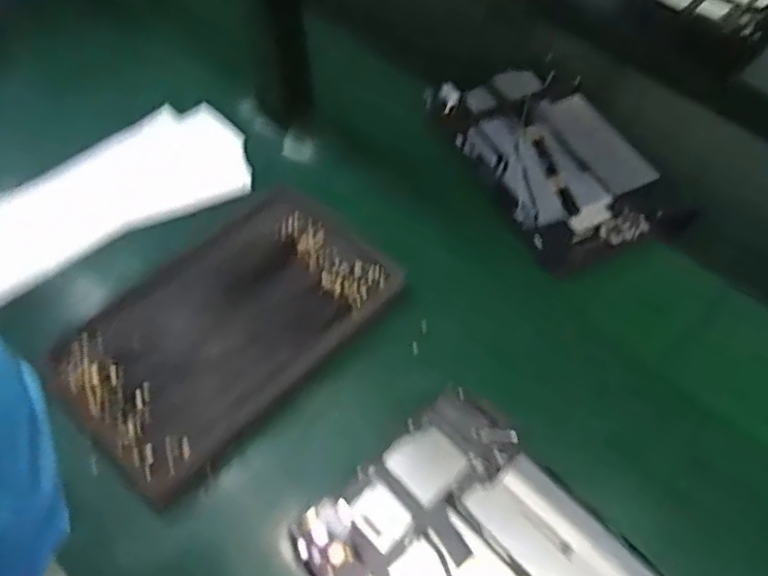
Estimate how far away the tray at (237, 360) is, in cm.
50.6
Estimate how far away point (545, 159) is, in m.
0.598
